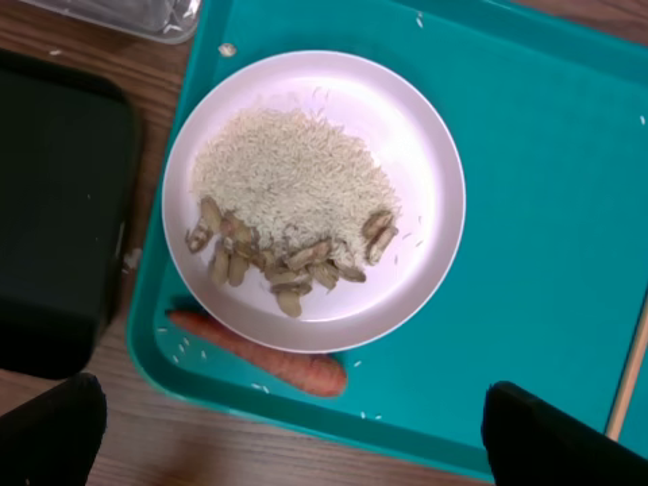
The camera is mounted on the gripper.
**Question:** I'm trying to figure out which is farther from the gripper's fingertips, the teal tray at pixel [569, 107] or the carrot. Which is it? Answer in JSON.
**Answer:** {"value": "teal tray"}

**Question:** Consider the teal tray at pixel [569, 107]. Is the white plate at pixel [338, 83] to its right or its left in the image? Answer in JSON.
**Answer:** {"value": "left"}

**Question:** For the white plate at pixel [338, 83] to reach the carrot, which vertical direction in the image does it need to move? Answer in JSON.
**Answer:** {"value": "down"}

